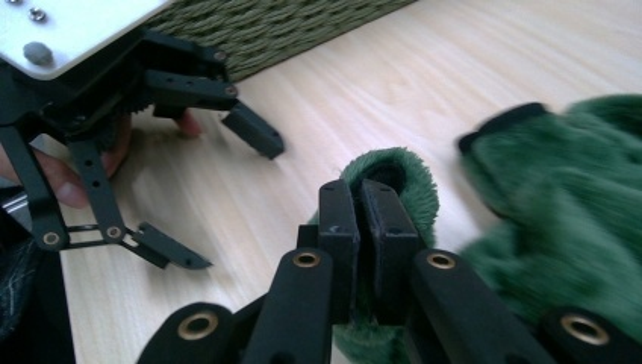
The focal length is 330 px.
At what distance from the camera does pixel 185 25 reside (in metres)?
0.219

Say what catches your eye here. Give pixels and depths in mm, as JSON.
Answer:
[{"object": "green fleece", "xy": [562, 205], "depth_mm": 138}]

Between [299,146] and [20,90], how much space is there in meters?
0.144

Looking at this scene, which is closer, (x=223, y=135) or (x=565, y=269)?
(x=565, y=269)

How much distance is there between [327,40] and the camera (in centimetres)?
28.7

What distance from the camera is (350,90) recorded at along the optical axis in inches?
9.88

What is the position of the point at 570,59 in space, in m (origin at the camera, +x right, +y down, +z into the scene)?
(0.186, -0.091, 0.243)

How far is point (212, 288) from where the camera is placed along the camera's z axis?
180 mm

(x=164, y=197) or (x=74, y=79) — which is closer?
(x=74, y=79)

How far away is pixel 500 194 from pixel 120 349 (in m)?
0.211

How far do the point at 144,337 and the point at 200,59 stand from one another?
15.4 cm

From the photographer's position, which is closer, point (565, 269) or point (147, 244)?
point (565, 269)

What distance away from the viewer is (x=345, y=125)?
232 mm

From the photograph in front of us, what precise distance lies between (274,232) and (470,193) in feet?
0.384

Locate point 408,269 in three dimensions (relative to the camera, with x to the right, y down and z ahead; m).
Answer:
(0.020, 0.020, 0.074)

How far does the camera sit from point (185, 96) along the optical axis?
7.23 inches

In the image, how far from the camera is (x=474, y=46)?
26.3 centimetres

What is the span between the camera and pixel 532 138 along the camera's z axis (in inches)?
6.45
